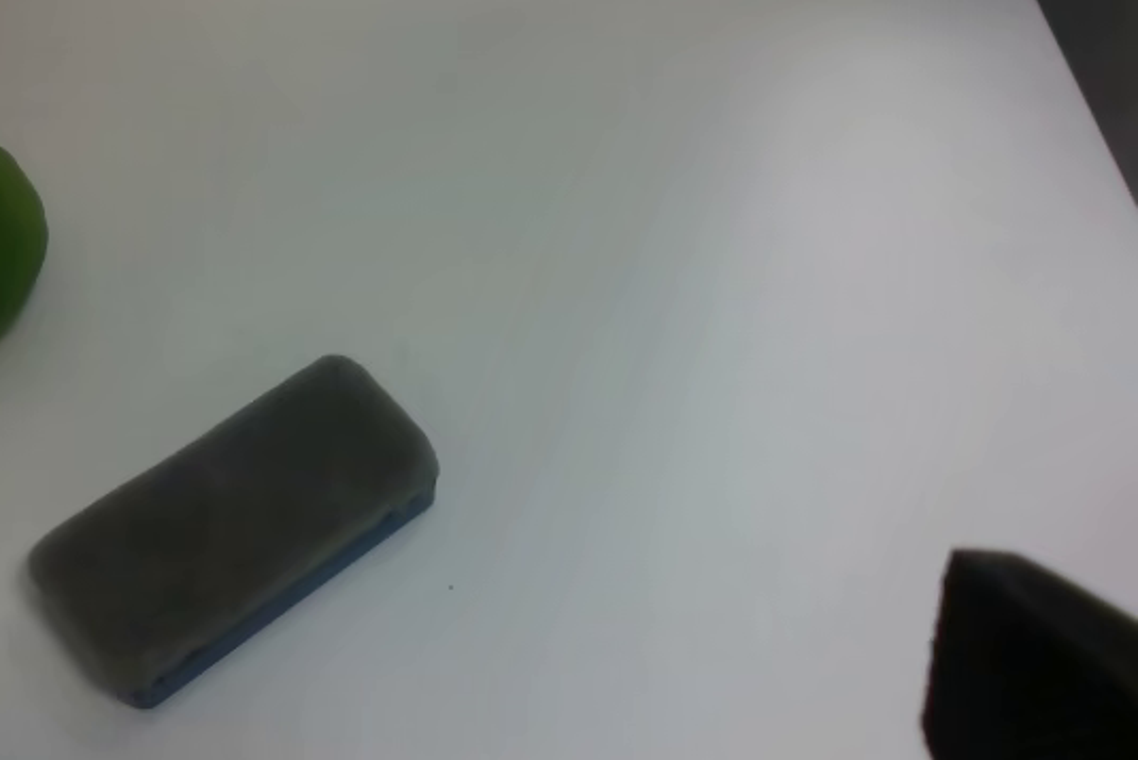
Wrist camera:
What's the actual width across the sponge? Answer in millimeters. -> 48mm
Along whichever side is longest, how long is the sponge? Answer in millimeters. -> 100mm
